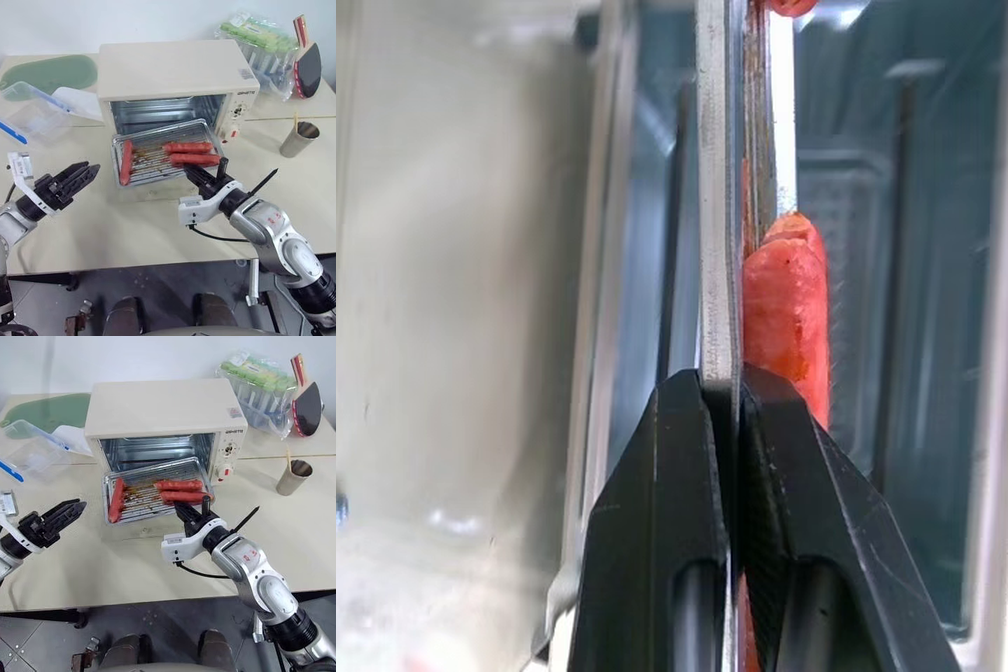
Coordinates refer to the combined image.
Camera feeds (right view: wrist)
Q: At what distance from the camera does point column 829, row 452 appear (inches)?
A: Maybe 2.6 in.
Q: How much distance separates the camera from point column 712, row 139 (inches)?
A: That's 3.1 in.
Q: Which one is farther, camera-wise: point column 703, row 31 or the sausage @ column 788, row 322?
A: I'd go with the sausage @ column 788, row 322.
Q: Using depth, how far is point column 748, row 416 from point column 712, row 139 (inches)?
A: About 1.6 in.
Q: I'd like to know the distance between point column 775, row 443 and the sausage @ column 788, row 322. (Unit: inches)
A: I'd say 1.5 in.
